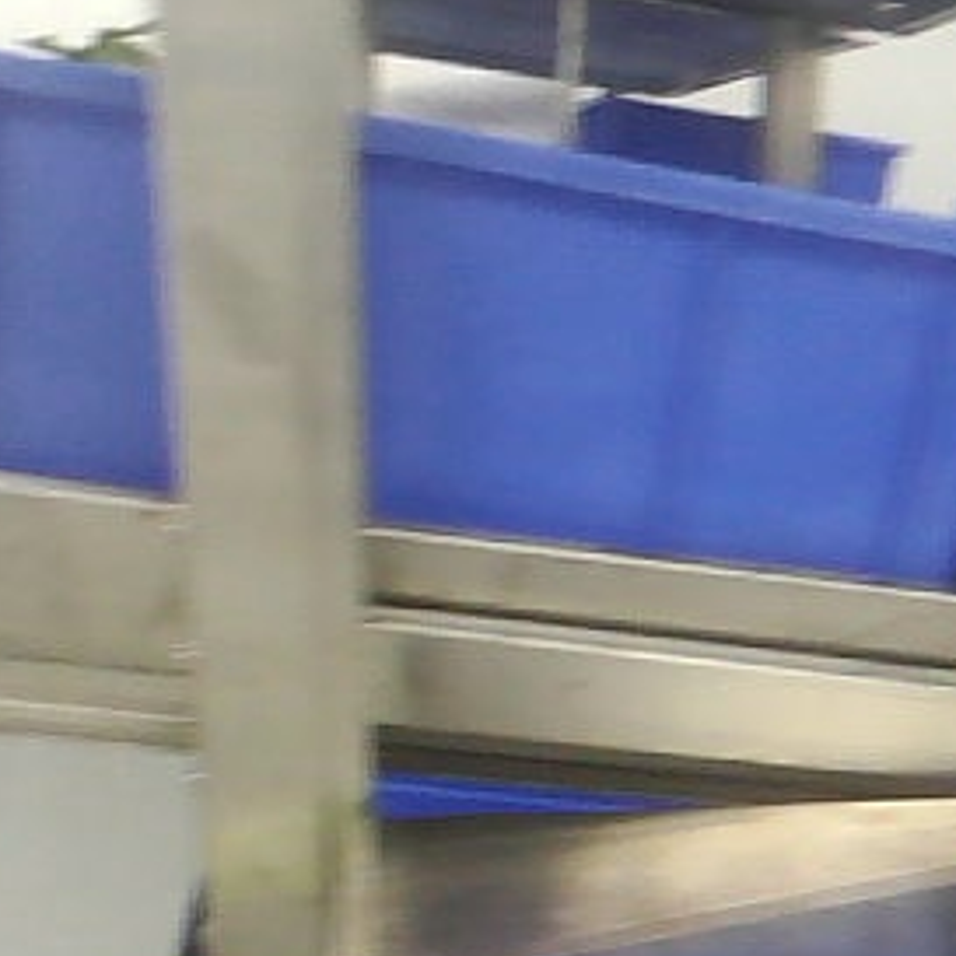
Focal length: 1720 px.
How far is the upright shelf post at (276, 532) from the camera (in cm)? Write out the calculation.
True span ≈ 6.2 cm
Opposite edges: (188, 534), (363, 532)
Span in pixels = √((363 - 188)² + (534 - 532)²) = 175 px
Distance from the camera = focal length · true span / span in pixels = 1720 · 6.2 / 175 = 60.9 cm
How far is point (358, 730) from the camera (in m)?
0.64
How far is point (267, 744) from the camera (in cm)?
63.4
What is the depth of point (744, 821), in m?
0.64
